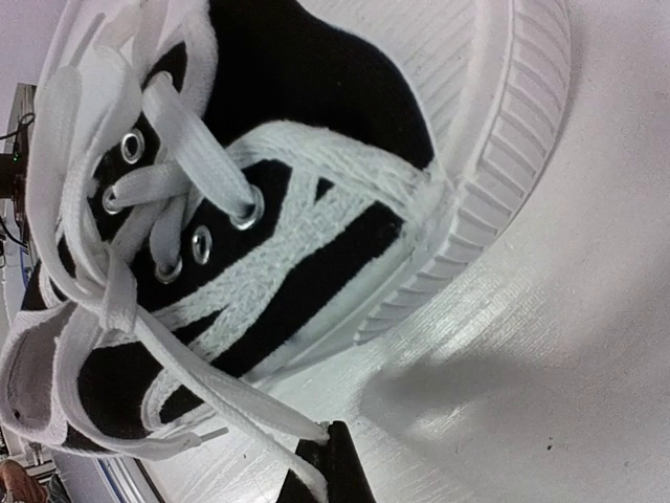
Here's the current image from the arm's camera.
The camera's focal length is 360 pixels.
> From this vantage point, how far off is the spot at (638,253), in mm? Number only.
60
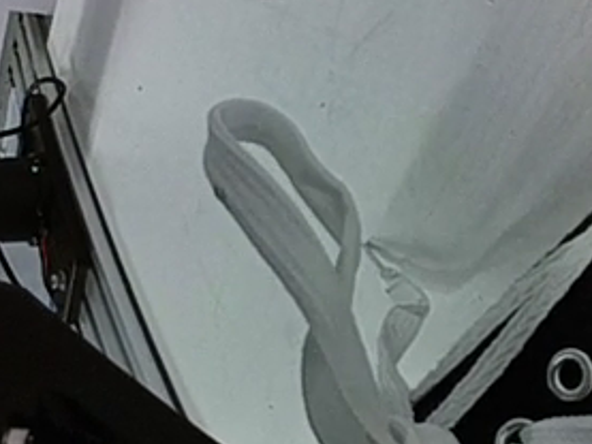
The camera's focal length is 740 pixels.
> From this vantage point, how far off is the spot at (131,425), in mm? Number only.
114
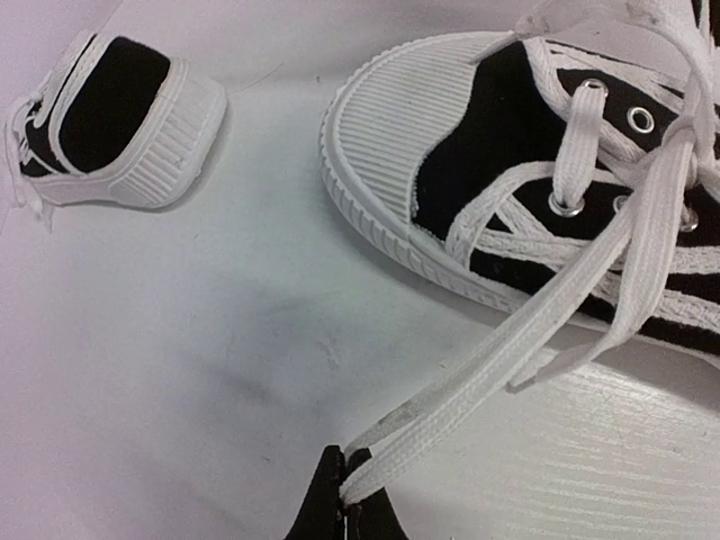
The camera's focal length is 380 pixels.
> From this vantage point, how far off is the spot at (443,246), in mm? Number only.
99
